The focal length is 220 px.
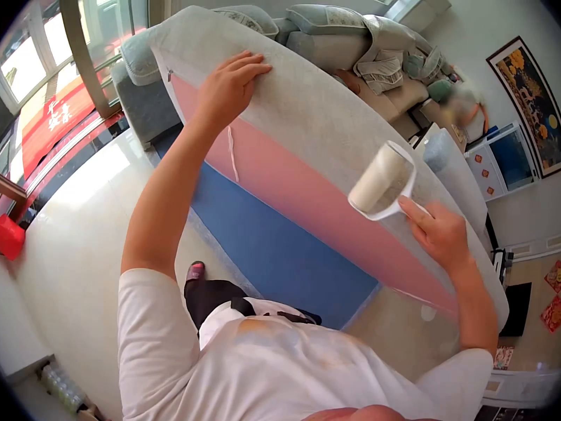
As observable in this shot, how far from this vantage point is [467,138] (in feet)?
6.399

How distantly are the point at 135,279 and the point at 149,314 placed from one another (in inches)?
1.80

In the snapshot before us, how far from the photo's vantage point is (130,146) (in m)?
1.681

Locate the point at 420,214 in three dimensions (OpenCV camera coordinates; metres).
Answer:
(0.195, 0.006, 0.255)

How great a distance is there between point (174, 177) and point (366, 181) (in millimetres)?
266

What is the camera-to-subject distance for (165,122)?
92.7 cm

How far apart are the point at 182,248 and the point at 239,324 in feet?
3.308

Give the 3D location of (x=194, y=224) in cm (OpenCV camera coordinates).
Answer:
(-45.3, 7.0, 106.3)

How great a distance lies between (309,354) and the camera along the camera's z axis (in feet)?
0.803

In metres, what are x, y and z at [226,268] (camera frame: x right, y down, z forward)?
(-0.276, 0.295, 1.044)

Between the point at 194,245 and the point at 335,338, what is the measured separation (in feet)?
3.341

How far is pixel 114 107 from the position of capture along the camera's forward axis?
1117 mm

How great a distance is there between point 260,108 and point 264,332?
347 mm

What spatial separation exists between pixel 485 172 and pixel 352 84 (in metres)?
2.605

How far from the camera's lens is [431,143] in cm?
107.1

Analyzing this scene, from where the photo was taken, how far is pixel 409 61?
1.582 m

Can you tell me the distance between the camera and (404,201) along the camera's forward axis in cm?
27.0

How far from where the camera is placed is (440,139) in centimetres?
101.7

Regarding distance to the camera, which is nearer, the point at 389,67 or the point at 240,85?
the point at 240,85
